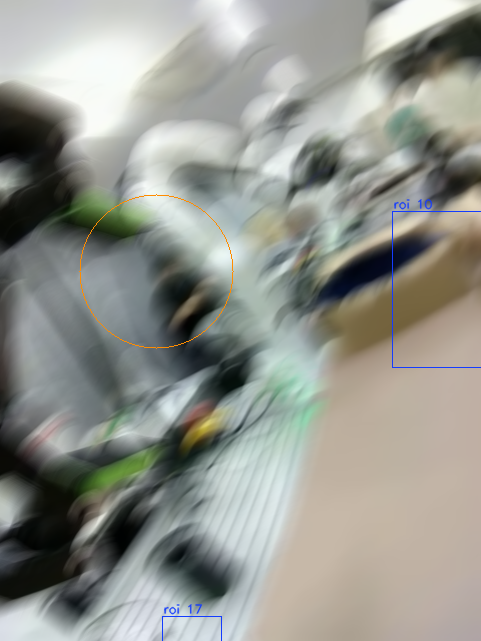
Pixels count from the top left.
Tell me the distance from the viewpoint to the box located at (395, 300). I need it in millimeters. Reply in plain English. Approximately 491 millimetres.
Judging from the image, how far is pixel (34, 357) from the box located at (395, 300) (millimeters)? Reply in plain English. Best guess: 3152 millimetres.
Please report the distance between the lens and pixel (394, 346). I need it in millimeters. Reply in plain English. 486 millimetres.
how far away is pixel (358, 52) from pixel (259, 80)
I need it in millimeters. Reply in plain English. I'd say 1865 millimetres.
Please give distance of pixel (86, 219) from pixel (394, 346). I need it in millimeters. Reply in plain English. 474 millimetres
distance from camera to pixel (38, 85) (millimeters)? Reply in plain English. Estimated at 1581 millimetres.
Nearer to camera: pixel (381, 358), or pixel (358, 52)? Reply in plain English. Should be pixel (381, 358).
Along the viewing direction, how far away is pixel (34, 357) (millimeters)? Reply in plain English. Around 2901 millimetres.
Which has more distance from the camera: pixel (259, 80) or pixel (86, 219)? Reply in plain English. Pixel (259, 80) is more distant.
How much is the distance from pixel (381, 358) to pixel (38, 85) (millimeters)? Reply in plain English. About 2240 millimetres, straight-line.
